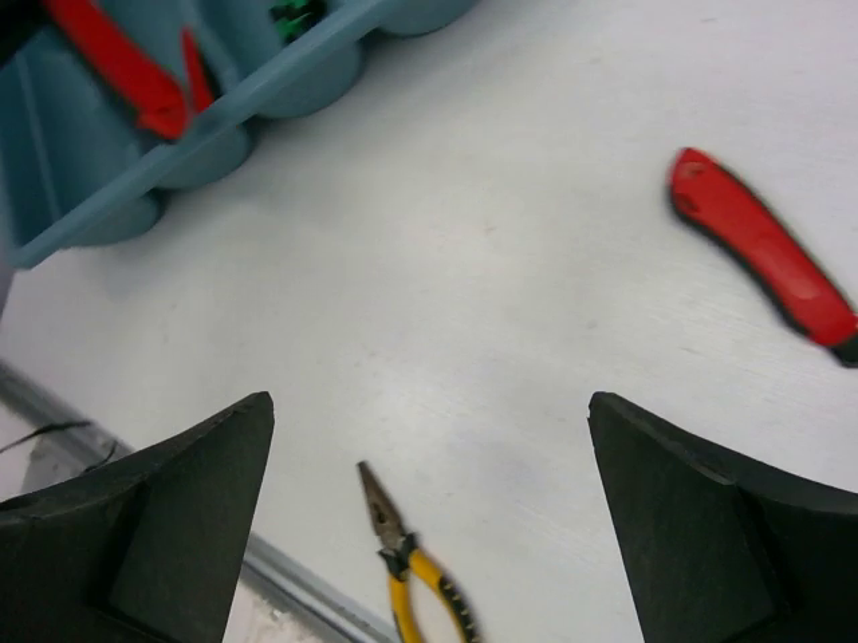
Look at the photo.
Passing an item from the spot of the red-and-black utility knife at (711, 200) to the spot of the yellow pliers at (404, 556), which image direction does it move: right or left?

left

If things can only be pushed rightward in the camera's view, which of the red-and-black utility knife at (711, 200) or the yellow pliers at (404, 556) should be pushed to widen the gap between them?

the red-and-black utility knife

